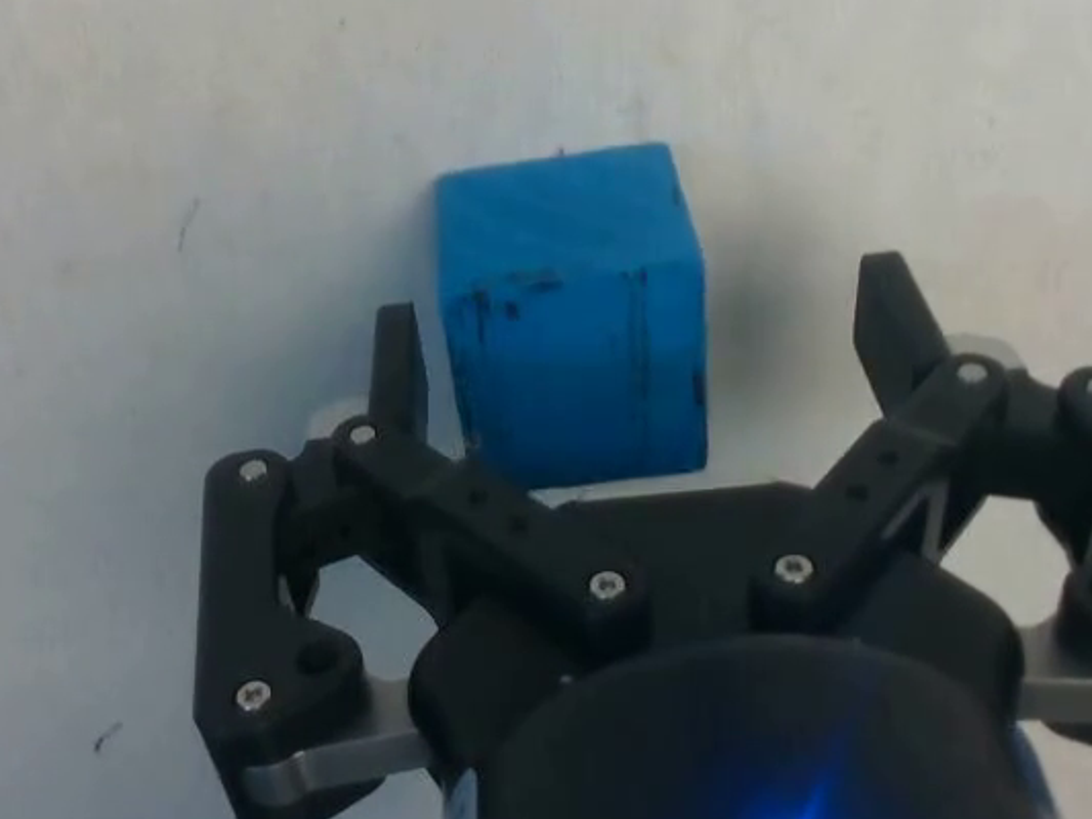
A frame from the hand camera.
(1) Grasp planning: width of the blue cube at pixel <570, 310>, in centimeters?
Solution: 4.8 centimeters
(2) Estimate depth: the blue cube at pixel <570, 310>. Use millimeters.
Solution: 228 millimeters
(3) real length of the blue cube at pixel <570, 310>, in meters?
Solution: 0.068 meters
